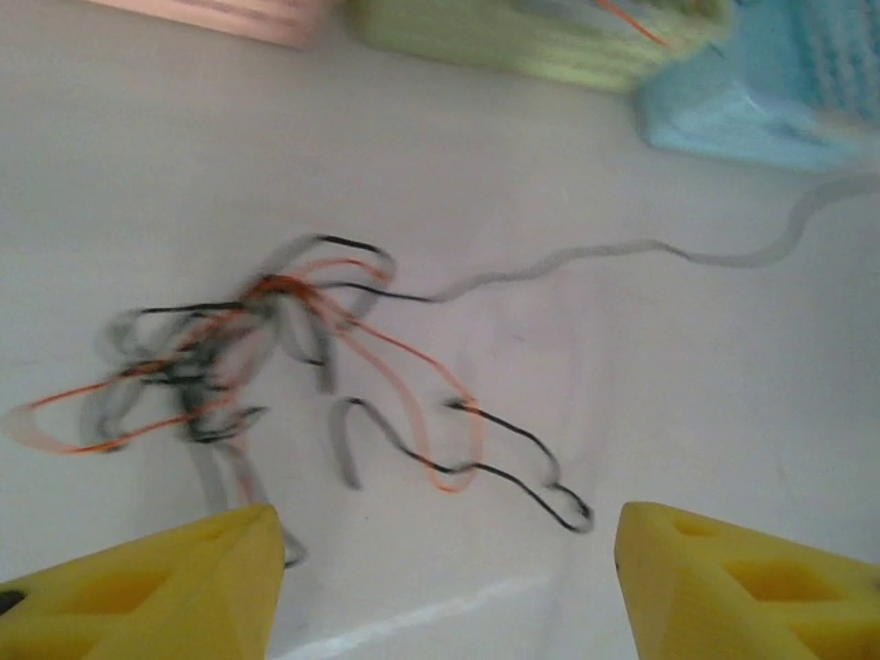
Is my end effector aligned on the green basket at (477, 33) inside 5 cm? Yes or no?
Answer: No.
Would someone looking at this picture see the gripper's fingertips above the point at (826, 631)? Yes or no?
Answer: Yes.
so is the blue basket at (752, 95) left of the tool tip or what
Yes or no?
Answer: No.
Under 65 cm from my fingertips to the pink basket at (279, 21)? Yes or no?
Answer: Yes.
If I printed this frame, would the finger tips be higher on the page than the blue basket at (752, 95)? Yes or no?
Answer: No.
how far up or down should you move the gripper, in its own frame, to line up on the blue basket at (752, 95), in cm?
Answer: Up: 6.0 cm.
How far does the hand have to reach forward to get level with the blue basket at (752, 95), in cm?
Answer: 27.1 cm.
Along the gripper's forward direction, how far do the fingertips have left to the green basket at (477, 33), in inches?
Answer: 10.3 in.
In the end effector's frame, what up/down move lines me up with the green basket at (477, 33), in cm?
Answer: Up: 9.0 cm.
